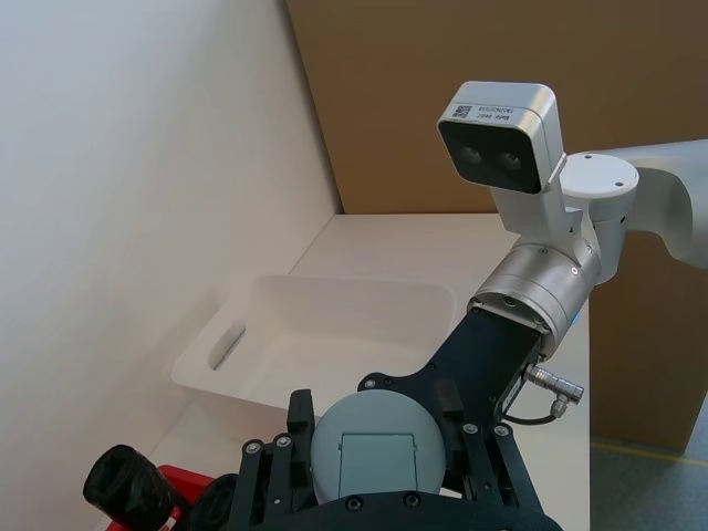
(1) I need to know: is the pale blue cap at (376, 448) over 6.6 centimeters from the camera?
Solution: yes
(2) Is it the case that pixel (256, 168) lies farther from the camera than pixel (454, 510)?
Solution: yes
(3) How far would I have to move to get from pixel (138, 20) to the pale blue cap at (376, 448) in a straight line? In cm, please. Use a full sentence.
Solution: The distance from pixel (138, 20) to the pale blue cap at (376, 448) is 56.2 centimeters.
